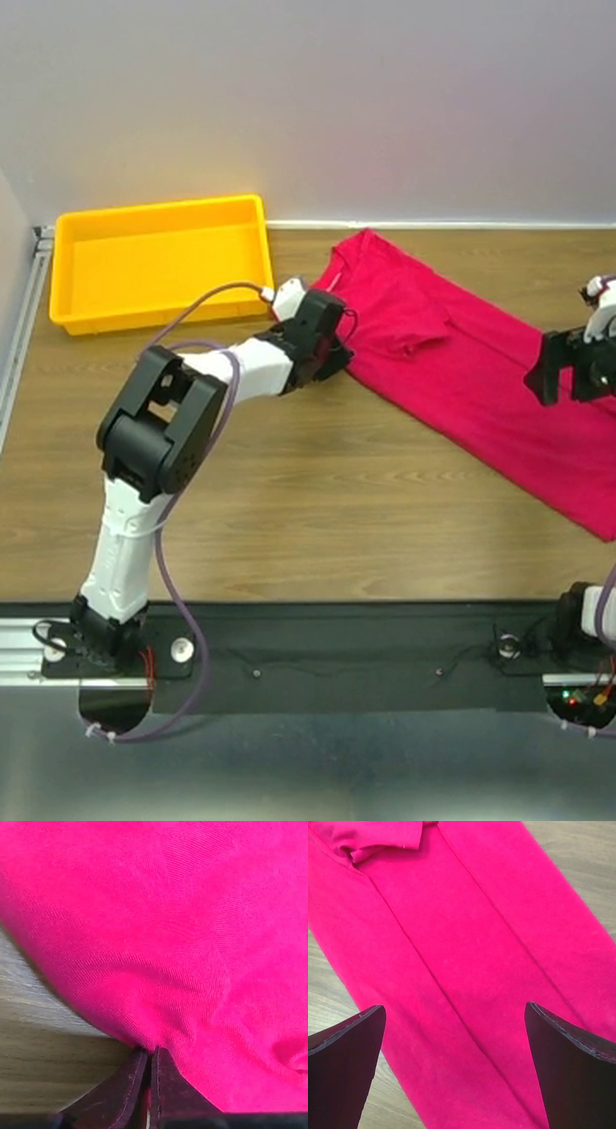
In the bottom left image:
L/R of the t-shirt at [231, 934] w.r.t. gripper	right
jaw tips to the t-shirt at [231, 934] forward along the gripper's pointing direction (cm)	3.7
